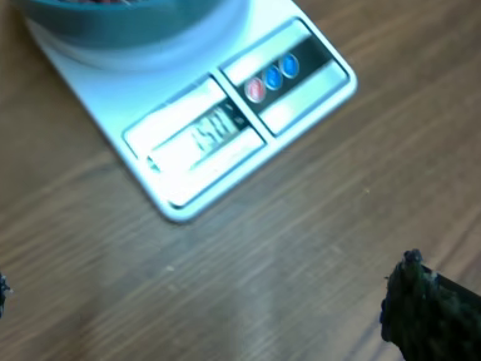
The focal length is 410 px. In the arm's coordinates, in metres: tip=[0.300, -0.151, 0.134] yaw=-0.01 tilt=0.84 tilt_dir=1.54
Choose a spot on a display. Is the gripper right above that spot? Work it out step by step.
Display: at (203, 134)
Where the gripper would land: (194, 291)
Error right in the image ≈ 0.003 m
Error up in the image ≈ 0.087 m
Image right, in the arm's axes = (cos(yaw), sin(yaw)) = (cos(-0.01), sin(-0.01)) = (1.000, -0.010)
Image up, in the arm's axes = (-sin(yaw), cos(yaw)) = (0.010, 1.000)
Move = error right * image right + error up * image up = 0.003 * (1.000, -0.010) + 0.087 * (0.010, 1.000) = (0.004, 0.087) m
Target = tip + move = (0.300, -0.151) + (0.004, 0.087) = (0.304, -0.064) m
Length of the move = sqrt(0.004^2 + 0.087^2) = 0.087 m
Lined up (within 0.02 m)? 0.087 >= 0.02, so no
